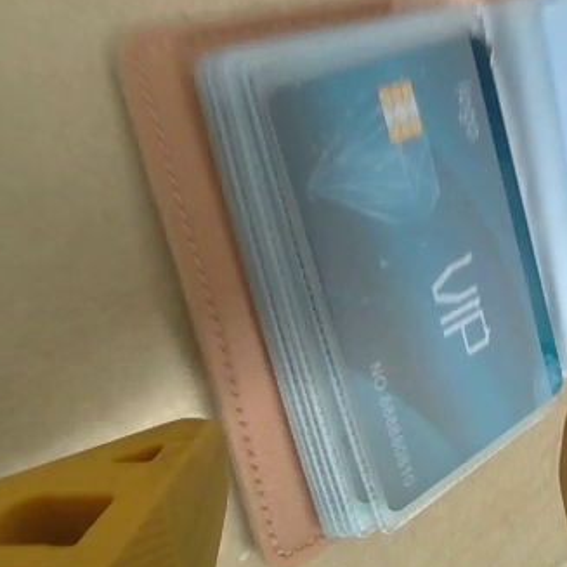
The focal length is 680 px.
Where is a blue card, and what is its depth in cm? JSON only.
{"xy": [394, 143], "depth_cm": 13.3}
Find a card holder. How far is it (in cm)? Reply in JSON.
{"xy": [163, 56], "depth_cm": 11.9}
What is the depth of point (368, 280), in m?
0.131
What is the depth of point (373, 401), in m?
0.133
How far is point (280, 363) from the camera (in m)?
0.127
